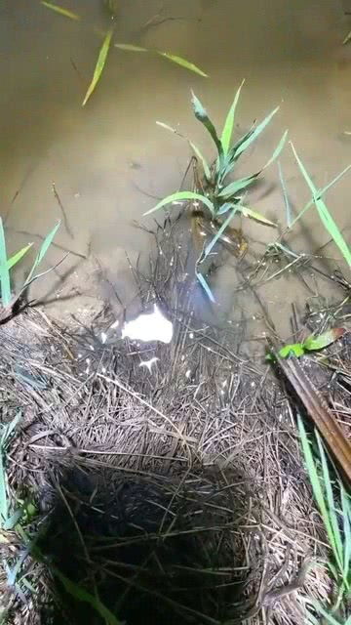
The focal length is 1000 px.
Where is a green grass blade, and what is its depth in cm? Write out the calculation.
Position in the image: (317, 485)
Edge pixels: (297, 417), (338, 563)
Size in pixels = sqrt((338 - 297)^2 + (563 - 417)^2) = 152 px
Real size ≈ 18.0 cm
Depth = focal length * real size / size in pixels = 1000 * 18.0 / 152 = 118.4 cm
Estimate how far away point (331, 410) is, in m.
1.237
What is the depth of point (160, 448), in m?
1.223
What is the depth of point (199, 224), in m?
1.296
